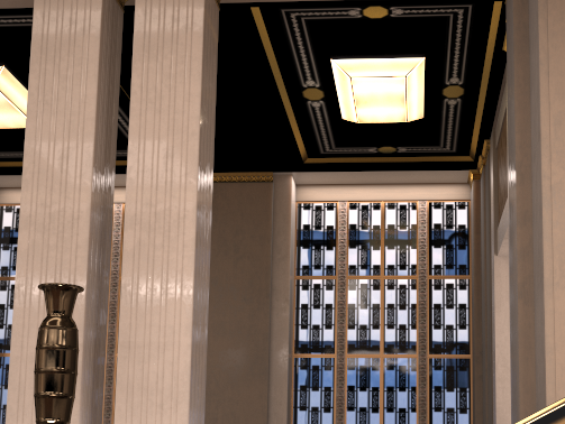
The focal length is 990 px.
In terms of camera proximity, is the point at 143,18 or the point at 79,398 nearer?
the point at 79,398

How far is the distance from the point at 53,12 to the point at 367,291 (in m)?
7.99

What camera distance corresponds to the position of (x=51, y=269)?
377 inches

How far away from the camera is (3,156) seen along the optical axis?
16759mm

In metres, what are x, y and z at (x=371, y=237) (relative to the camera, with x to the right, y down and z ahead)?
(1.51, 0.43, 16.82)

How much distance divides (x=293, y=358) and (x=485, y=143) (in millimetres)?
4756

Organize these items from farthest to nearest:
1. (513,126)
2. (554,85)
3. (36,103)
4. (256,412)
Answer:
(256,412) → (36,103) → (513,126) → (554,85)

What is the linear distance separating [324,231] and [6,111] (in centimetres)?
555

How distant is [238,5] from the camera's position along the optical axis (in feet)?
36.4

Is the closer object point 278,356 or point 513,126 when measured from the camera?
point 513,126

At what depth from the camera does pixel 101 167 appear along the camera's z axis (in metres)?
10.1

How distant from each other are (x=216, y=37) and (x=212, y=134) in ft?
3.45

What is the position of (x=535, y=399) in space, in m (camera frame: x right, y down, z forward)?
(2.26, 1.67, 8.62)

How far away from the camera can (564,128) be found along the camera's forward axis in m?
8.55

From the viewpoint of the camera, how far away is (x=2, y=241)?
17675mm

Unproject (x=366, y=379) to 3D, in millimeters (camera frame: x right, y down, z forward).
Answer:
(1392, 2774, 16158)

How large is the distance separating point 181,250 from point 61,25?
265cm

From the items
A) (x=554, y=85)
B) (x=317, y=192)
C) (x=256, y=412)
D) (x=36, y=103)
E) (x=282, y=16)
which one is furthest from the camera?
(x=317, y=192)

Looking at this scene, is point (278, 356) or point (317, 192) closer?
point (278, 356)

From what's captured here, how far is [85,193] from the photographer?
9732 millimetres

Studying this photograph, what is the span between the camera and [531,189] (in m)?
9.16

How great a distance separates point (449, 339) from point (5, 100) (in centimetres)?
777

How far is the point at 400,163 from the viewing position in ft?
53.2
